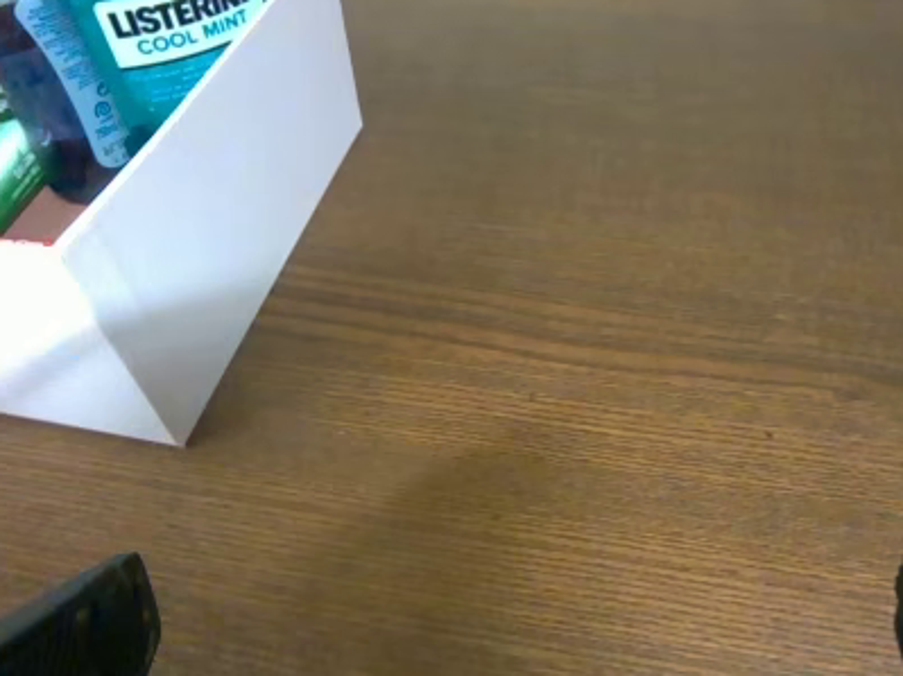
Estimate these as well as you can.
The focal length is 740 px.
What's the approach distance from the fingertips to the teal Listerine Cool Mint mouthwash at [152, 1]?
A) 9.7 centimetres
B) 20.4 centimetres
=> B
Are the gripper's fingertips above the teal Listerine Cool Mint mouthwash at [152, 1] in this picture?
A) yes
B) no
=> B
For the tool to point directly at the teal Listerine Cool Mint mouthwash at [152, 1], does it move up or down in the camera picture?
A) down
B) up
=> B
